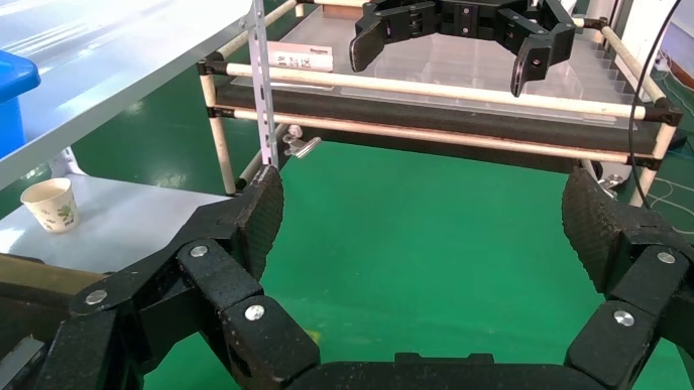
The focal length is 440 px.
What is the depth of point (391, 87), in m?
1.008
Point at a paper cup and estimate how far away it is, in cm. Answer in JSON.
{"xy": [48, 197], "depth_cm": 76.9}
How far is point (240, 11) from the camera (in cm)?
61.2
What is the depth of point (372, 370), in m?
0.071
